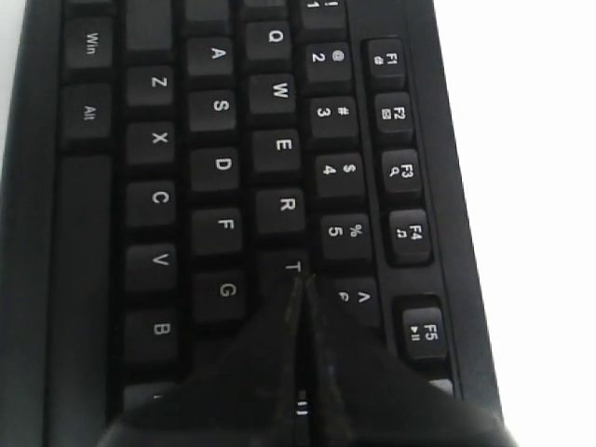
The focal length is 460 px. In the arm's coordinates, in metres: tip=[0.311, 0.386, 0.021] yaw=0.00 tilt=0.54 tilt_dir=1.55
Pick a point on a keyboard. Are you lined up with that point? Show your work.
Keyboard: at (208, 151)
Going straight down, the gripper lands at: (301, 330)
Error right in the picture: about -0.029 m
Error up in the picture: about 0.052 m
Picture right, in the arm's axes = (cos(yaw), sin(yaw)) = (cos(0.00), sin(0.00)) = (1.000, 0.000)
Picture up, in the arm's axes = (-sin(yaw), cos(yaw)) = (0.000, 1.000)
Move = error right * picture right + error up * picture up = -0.029 * (1.000, 0.000) + 0.052 * (0.000, 1.000) = (-0.029, 0.052) m
Goal = tip + move = (0.311, 0.386) + (-0.029, 0.052) = (0.282, 0.438) m
Length of the move = sqrt((-0.029)^2 + 0.052^2) = 0.060 m
Lined up (within 0.02 m)? 0.060 >= 0.02, so no
